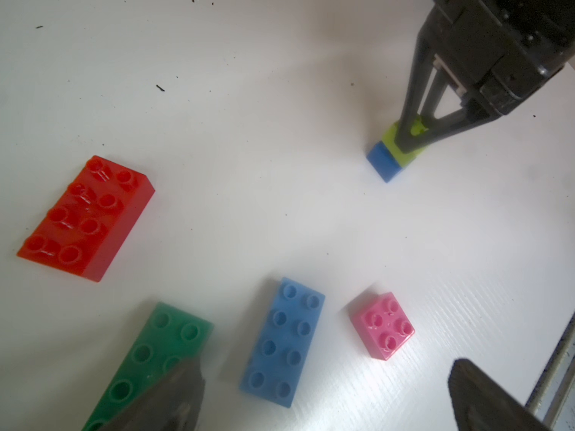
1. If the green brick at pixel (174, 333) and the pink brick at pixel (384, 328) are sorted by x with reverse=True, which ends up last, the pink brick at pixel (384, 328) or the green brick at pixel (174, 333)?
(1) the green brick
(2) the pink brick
1
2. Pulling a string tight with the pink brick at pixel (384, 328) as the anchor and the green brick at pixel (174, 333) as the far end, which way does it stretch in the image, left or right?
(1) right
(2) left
2
